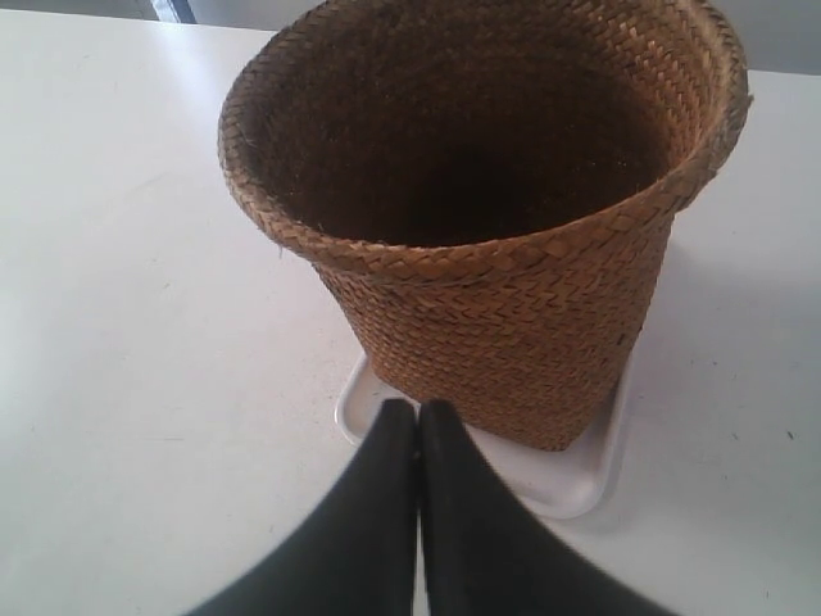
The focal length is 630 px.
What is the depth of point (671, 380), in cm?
45.3
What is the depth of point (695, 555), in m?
0.38
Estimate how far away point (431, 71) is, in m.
0.44
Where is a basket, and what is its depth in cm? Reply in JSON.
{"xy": [480, 166], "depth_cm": 50.6}
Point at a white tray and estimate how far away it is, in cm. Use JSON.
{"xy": [559, 484], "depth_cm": 41.6}
